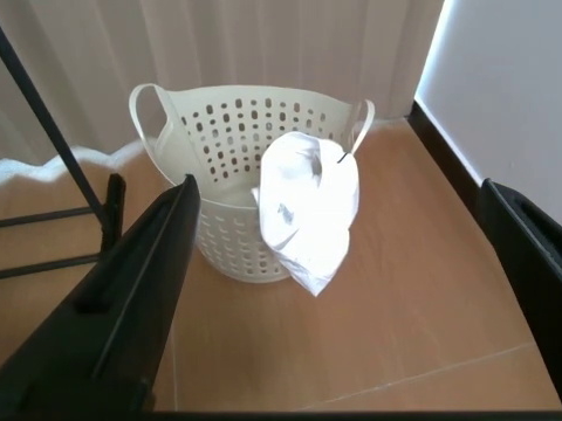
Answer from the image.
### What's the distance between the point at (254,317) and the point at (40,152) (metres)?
roughly 0.789 m

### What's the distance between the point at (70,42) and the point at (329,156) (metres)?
roughly 0.717 m

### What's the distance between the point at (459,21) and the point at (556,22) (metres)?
roughly 0.320 m

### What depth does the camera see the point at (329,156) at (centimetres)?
roughly 64.1 cm

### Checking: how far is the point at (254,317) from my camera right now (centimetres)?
roughly 87.0 cm

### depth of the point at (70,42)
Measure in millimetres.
roughly 936 mm

